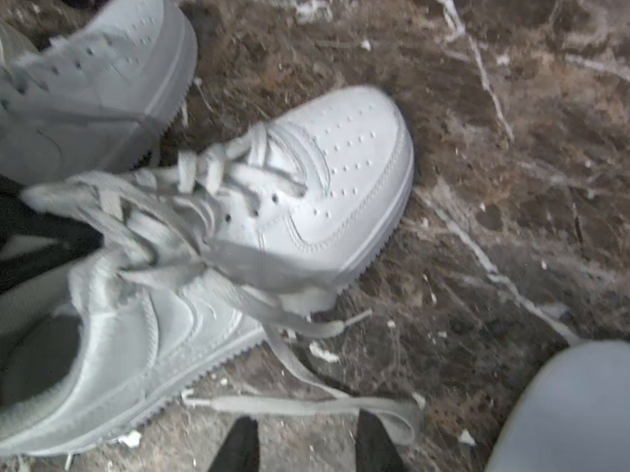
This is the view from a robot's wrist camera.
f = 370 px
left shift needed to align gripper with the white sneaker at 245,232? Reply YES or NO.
YES
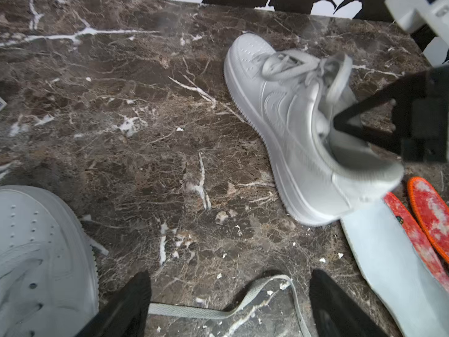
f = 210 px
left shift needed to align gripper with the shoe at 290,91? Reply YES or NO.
NO
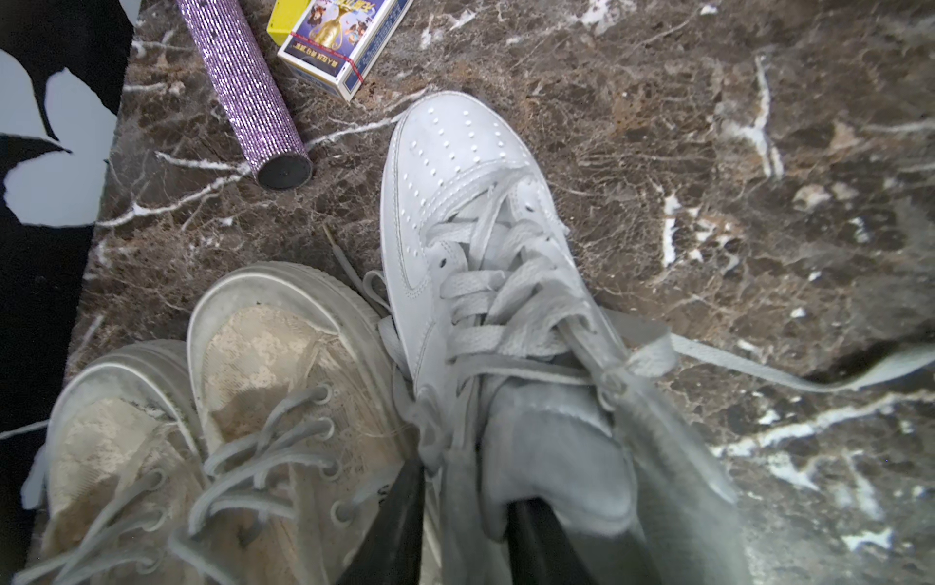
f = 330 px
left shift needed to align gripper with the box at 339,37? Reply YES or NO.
YES
